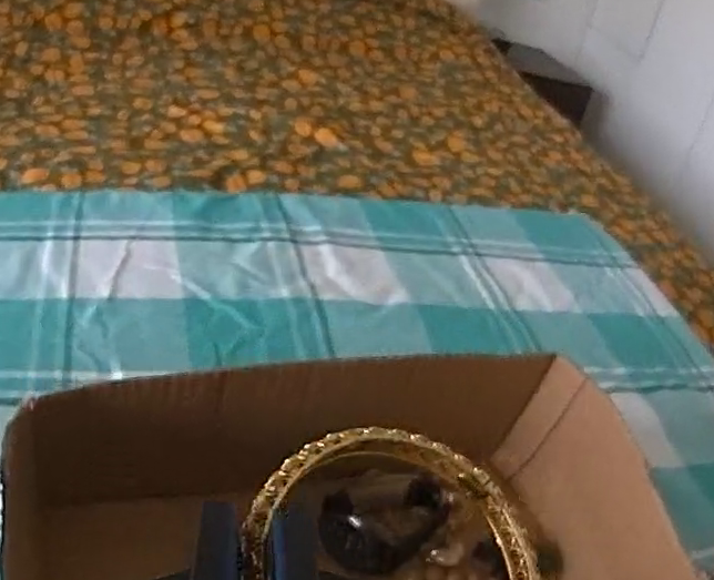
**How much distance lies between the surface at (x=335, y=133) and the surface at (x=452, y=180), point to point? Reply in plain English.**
About 27 centimetres apart.

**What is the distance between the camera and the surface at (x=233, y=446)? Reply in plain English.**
It's roughly 32 centimetres from the lens.

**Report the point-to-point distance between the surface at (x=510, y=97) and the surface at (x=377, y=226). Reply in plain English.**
I get 148 centimetres.

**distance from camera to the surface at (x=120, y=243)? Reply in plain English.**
Somewhere near 51 centimetres.

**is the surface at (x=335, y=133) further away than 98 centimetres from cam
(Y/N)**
Y

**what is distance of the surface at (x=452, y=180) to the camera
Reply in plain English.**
141 centimetres.

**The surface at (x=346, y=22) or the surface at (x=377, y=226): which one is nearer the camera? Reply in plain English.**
Pretty sure it's the surface at (x=377, y=226).

